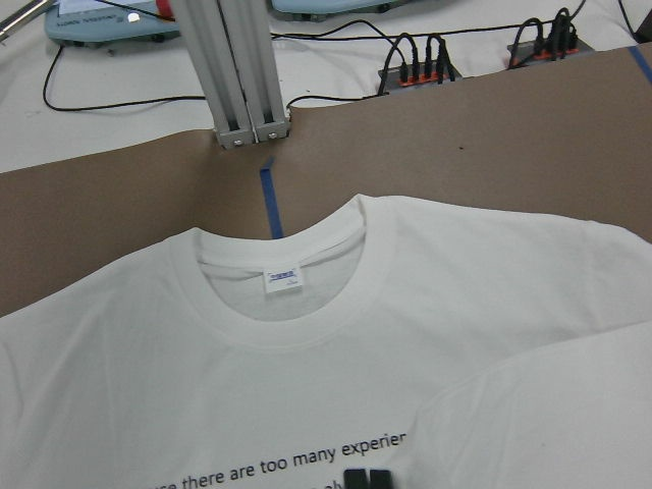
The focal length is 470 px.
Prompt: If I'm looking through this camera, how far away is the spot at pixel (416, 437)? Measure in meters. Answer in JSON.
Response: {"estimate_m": 0.345}

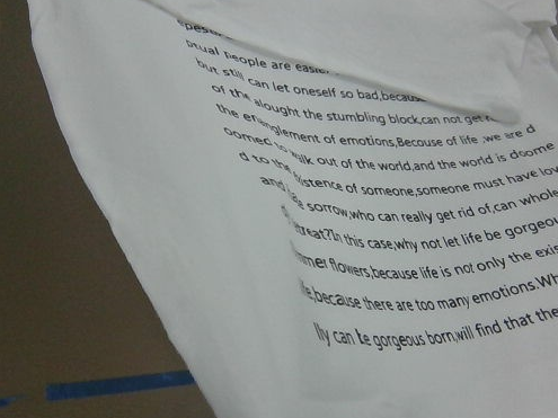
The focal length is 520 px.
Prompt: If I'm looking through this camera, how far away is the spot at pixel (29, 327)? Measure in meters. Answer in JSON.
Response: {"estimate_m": 0.322}

